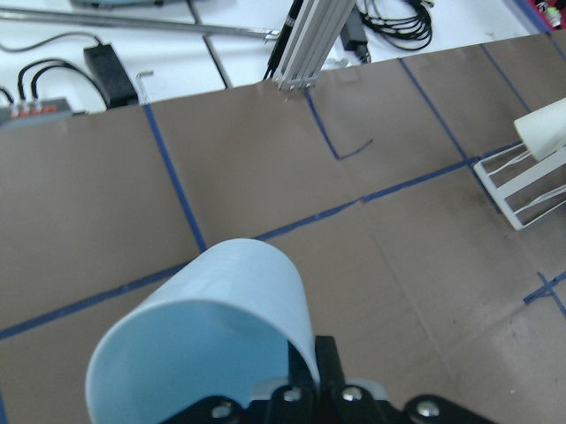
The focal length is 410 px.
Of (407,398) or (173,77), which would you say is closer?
(407,398)

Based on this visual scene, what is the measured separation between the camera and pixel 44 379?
0.41 m

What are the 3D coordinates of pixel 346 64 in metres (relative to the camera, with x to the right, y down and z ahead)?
(0.125, -0.306, 0.841)

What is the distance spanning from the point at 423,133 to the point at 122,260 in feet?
1.75

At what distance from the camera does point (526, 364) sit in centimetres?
58.3

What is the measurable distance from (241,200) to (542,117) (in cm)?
47.9

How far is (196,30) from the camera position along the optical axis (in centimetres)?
72.9

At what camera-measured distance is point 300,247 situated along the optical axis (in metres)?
0.55

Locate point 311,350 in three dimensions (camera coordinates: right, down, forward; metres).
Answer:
(0.009, 0.048, 0.144)

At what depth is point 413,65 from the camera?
0.79 meters

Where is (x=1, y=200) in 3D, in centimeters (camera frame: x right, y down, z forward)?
(-32.4, -1.5, 46.6)

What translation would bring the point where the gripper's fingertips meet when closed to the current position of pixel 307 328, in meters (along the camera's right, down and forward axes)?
(-0.004, -0.016, -0.011)

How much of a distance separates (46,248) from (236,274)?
39.6 cm

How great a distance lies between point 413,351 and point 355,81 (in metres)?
0.46

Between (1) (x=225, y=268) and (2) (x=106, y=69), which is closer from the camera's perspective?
(1) (x=225, y=268)

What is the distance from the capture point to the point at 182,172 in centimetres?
55.0

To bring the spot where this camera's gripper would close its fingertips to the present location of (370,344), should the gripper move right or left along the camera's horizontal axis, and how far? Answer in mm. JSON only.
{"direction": "right", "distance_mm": 98}

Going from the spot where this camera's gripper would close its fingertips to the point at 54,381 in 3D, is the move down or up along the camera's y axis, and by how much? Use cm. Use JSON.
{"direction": "down", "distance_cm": 11.1}

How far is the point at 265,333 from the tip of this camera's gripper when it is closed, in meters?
0.04

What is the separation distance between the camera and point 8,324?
1.371 feet

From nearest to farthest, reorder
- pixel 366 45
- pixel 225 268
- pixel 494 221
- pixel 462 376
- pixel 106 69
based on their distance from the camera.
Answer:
pixel 225 268
pixel 462 376
pixel 106 69
pixel 494 221
pixel 366 45

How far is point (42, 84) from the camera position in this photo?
616 mm

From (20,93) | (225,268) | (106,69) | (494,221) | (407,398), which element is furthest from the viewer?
(494,221)

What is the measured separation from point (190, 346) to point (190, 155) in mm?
421

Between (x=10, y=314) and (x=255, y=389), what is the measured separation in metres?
0.41

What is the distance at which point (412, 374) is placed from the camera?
52.5 cm

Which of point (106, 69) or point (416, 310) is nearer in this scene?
point (416, 310)
